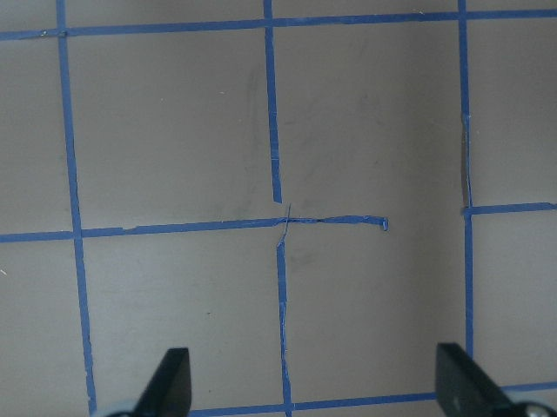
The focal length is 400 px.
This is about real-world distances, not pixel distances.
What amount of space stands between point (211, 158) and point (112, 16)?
201 millimetres

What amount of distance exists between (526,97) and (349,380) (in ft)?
1.38

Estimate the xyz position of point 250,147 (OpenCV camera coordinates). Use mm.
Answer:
(-36, -76, 491)

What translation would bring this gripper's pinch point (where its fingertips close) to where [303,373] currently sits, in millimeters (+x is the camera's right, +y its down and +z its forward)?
(18, 151, 354)

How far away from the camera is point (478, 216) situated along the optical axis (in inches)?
20.02

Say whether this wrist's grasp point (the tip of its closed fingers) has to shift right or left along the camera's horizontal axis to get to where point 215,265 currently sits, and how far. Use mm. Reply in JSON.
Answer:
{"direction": "left", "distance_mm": 92}

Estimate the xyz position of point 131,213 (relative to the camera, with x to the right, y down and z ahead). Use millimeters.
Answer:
(-179, 4, 491)

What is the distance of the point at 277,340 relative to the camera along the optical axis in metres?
0.51

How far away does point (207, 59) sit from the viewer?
1.576ft

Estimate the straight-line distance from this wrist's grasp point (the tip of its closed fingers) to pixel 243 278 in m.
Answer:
0.35

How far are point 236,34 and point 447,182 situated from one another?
1.035 ft

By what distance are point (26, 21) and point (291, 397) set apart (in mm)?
558

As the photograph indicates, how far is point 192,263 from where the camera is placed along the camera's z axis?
0.50 metres

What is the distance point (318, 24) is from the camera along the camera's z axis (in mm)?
482

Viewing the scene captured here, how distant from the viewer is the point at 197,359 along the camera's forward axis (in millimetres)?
507

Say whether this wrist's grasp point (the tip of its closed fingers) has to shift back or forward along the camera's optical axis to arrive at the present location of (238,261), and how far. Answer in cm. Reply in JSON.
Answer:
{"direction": "forward", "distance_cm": 34.0}

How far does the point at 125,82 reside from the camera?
47.8 centimetres

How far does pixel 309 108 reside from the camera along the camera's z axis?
1.608 ft

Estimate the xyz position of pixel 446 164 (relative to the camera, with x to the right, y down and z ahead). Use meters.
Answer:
(0.207, -0.056, 0.502)

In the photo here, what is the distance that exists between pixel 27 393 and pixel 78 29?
1.481 ft

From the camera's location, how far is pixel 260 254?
50.1 cm

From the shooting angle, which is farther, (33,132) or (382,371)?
(382,371)

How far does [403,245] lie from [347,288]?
89mm
